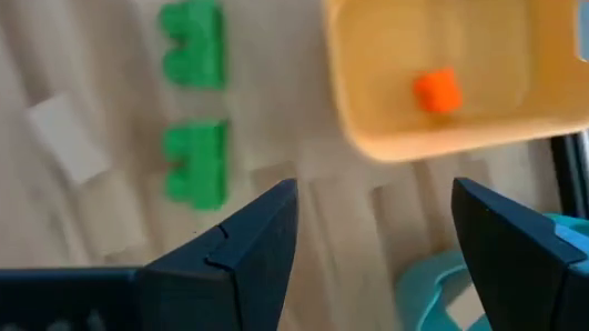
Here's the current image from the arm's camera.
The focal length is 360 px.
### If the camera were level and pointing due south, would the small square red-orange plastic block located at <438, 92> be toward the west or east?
west

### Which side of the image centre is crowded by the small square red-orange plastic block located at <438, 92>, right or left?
right

